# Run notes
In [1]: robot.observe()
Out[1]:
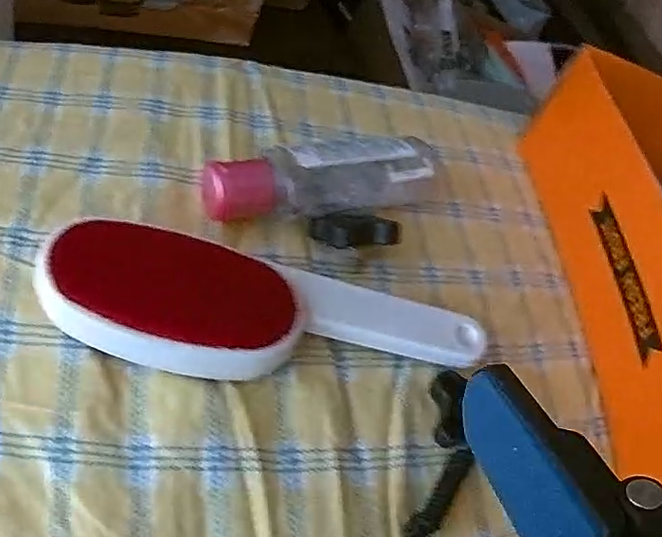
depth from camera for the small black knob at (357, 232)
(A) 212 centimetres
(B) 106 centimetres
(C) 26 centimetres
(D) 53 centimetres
C
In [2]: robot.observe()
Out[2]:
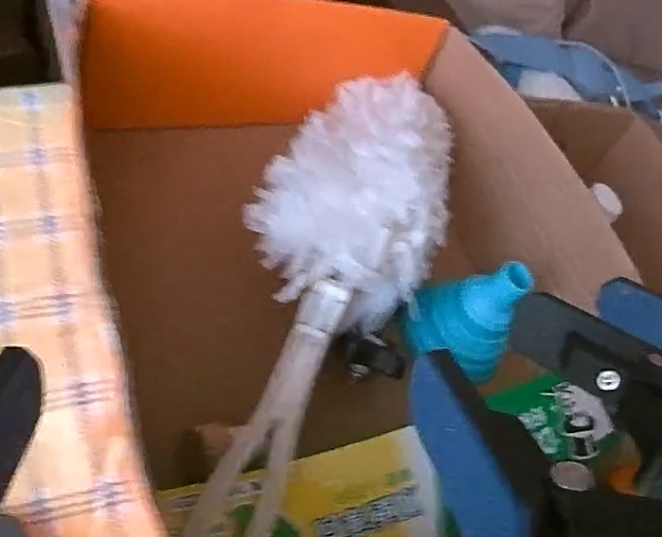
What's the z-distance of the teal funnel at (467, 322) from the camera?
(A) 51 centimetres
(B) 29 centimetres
B
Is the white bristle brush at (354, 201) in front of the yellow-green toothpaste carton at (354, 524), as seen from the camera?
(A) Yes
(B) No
B
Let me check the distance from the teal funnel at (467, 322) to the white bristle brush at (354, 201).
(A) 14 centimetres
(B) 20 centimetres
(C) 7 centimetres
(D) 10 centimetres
D
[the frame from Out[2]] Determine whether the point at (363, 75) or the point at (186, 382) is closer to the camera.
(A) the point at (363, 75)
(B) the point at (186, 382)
B
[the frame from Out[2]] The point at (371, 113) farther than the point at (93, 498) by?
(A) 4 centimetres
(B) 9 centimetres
B
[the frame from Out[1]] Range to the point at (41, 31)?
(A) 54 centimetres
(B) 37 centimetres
A
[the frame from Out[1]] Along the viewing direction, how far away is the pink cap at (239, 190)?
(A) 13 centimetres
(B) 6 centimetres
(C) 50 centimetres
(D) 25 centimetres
D
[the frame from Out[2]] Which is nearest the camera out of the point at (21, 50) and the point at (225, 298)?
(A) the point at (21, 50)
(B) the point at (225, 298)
B
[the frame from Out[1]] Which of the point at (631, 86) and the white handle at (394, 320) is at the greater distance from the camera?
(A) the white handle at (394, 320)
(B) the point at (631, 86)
B
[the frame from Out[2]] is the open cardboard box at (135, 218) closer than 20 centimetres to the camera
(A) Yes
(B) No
B
